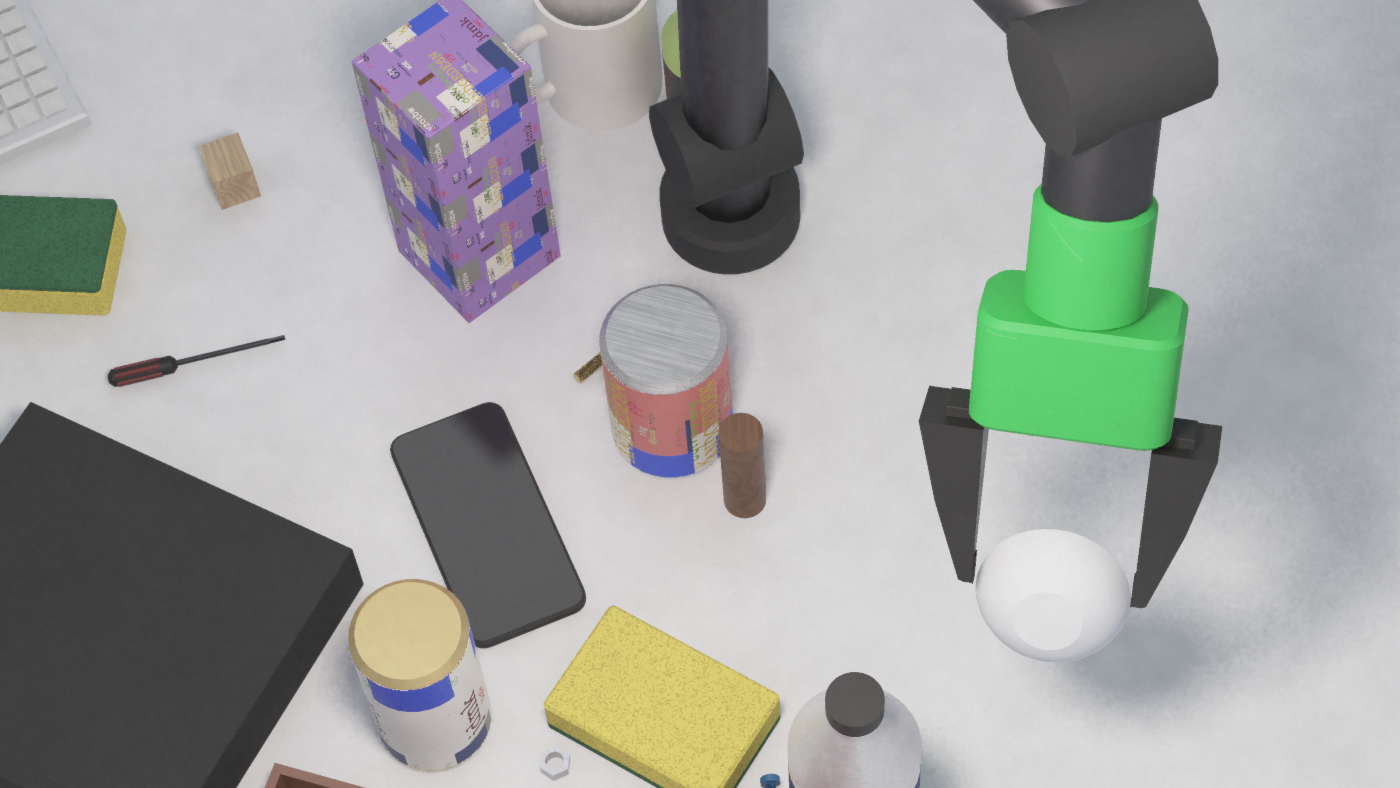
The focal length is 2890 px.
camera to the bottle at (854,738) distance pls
In camera coordinates, the bottle at (854,738) has a depth of 5 feet.

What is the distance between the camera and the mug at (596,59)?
The z-distance from the camera to the mug at (596,59) is 6 feet.

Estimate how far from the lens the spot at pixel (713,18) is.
The spot at pixel (713,18) appears at a camera distance of 5 feet.

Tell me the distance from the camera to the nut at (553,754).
From the lens, the nut at (553,754) is about 5 feet away.

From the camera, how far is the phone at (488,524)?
The camera is separated from the phone at (488,524) by 6 feet.

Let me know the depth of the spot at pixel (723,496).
The distance from the camera to the spot at pixel (723,496) is 6 feet.

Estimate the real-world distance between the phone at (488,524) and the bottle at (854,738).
Between the phone at (488,524) and the bottle at (854,738), the distance is 1 foot.

